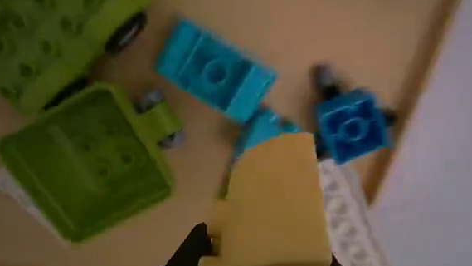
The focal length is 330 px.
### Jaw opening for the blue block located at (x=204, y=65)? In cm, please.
3.2 cm

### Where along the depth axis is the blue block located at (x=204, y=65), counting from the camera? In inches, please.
6.7 in

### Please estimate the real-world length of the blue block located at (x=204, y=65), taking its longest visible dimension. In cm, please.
5.8 cm

